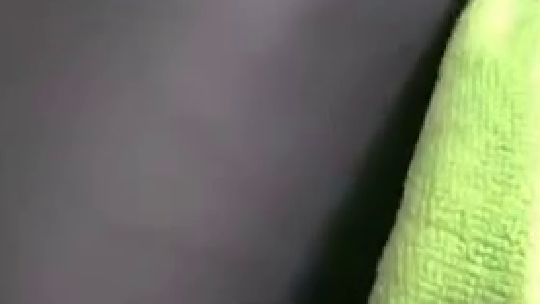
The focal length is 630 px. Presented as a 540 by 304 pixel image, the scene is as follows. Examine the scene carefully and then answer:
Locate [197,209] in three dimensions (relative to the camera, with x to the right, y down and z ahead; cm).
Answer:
(-1.2, 1.0, 11.2)

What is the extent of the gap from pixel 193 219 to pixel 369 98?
50 mm

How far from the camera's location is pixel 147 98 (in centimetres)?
11.2

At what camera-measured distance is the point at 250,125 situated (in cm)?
12.2

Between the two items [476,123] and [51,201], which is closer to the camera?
[51,201]

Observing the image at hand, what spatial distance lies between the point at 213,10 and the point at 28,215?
0.166ft

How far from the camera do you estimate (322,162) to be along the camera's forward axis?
0.420 feet

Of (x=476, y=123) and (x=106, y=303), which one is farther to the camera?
(x=476, y=123)

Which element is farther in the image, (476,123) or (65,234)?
(476,123)

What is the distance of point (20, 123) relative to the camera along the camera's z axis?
10.1cm

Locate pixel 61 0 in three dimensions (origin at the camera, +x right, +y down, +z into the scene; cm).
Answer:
(-3.3, -2.4, 10.9)

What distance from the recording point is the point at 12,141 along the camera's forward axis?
0.100 metres

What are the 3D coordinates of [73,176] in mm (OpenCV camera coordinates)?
(-31, 4, 103)

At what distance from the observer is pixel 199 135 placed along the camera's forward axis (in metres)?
0.116

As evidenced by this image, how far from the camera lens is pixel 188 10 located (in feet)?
0.395

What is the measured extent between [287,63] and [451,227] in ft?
0.150

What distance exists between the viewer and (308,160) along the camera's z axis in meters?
0.126

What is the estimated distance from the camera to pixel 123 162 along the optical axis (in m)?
0.108

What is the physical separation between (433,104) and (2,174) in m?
0.084

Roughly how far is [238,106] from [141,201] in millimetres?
27
